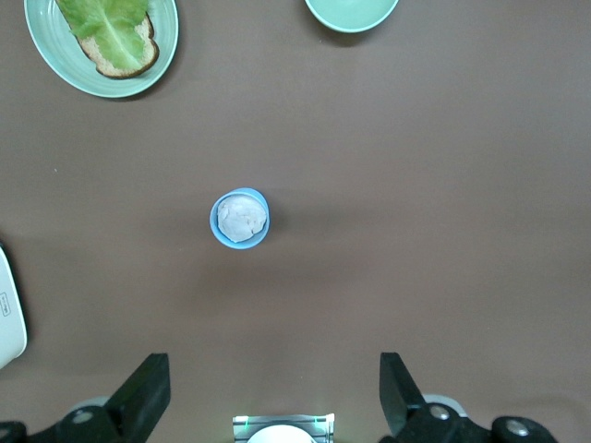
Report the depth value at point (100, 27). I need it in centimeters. About 47.1 cm.
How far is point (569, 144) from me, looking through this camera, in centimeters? It's roughly 56.7 cm from the lens.
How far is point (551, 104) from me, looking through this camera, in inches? Looks like 21.7 in.
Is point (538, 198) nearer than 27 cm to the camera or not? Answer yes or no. No
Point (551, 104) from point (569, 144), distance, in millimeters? Roughly 72 mm in a straight line.
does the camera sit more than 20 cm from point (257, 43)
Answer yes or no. Yes
